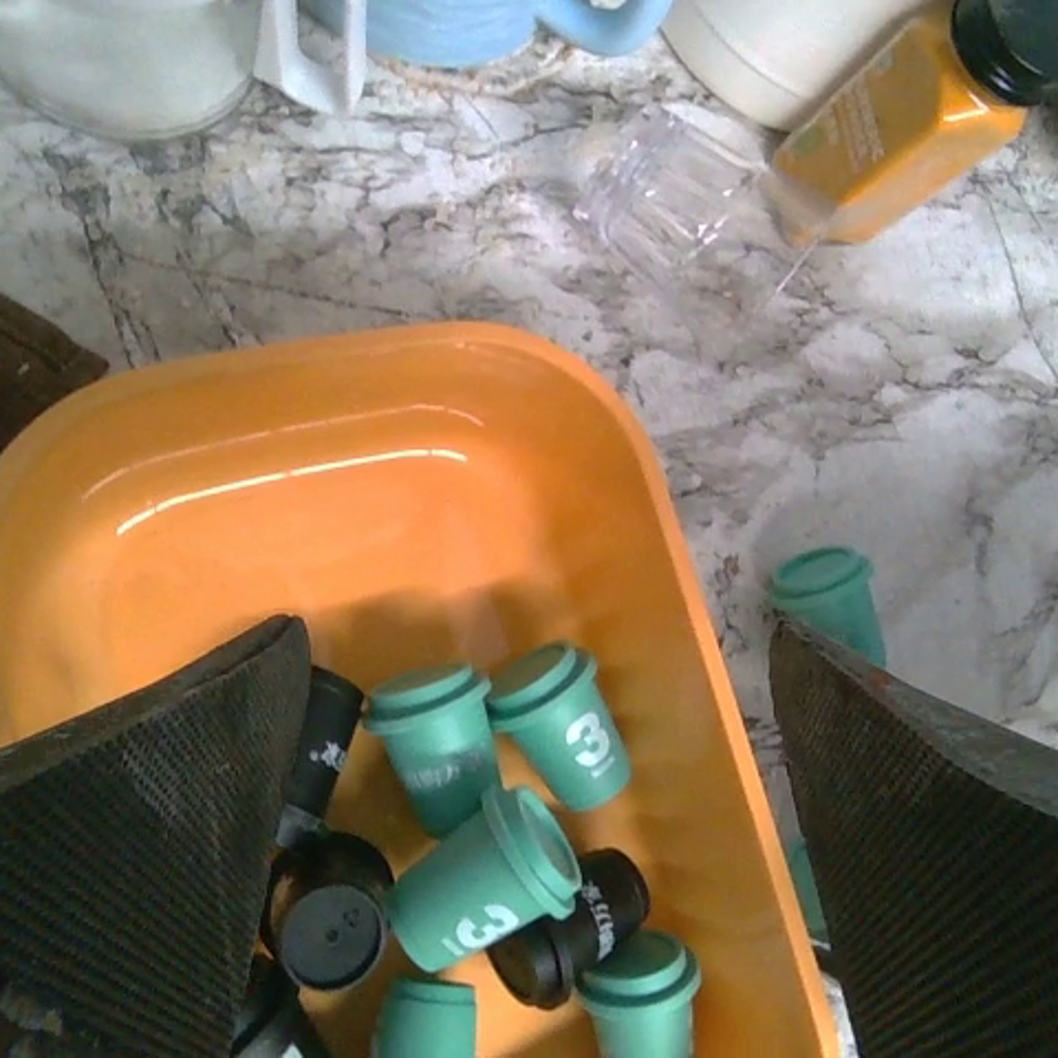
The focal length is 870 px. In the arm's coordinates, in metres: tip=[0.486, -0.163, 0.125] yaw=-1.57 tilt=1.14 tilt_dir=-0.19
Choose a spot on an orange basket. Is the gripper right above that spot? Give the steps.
Orange basket: at (441, 494)
Where the gripper would land: (388, 673)
Gap right in the picture ≈ 0.017 m
Gap up in the picture ≈ 0.056 m
Picture right, in the arm's axes = (cos(yaw), sin(yaw)) = (cos(-1.57), sin(-1.57)) = (0.001, -1.000)
Picture up, in the arm's axes = (-sin(yaw), cos(yaw)) = (1.000, 0.001)
Move = gap right × picture right + gap up × picture up = 0.017 × (0.001, -1.000) + 0.056 × (1.000, 0.001) = (0.056, -0.017) m
Goal = tip + move = (0.486, -0.163) + (0.056, -0.017) = (0.542, -0.180) m
Length of the move = √(0.056² + (-0.017)²) = 0.059 m
Lined up (within 0.02 m)? 0.059 ≥ 0.02, so no
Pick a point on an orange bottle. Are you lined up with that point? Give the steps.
Orange bottle: at (946, 93)
Where the gripper would land: (388, 673)
Gap right in the picture ≈ 0.159 m
Gap up in the picture ≈ 0.185 m
Picture right, in the arm's axes = (cos(yaw), sin(yaw)) = (cos(-1.57), sin(-1.57)) = (0.001, -1.000)
Picture up, in the arm's axes = (-sin(yaw), cos(yaw)) = (1.000, 0.001)
Move = gap right × picture right + gap up × picture up = 0.159 × (0.001, -1.000) + 0.185 × (1.000, 0.001) = (0.185, -0.159) m
Goal = tip + move = (0.486, -0.163) + (0.185, -0.159) = (0.671, -0.322) m
Length of the move = √(0.185² + (-0.159)²) = 0.244 m
Lined up (within 0.02 m)? 0.244 ≥ 0.02, so no
